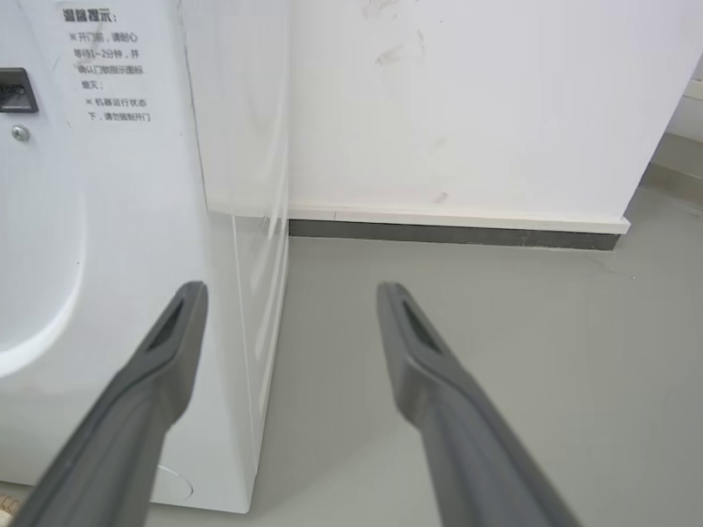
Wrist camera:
Is the surface at (131, 213) more distant from the camera than 380 millimeters?
Options: Yes | No
No
Give me the depth of the surface at (456, 6).
Options: 695 millimeters | 1234 millimeters
695 millimeters
distance camera the surface at (659, 286)
Options: 618 millimeters | 1322 millimeters | 904 millimeters
904 millimeters
Seen from the camera, which is farther off, the surface at (210, 279) or the surface at (524, 472)?
Options: the surface at (524, 472) | the surface at (210, 279)
the surface at (210, 279)
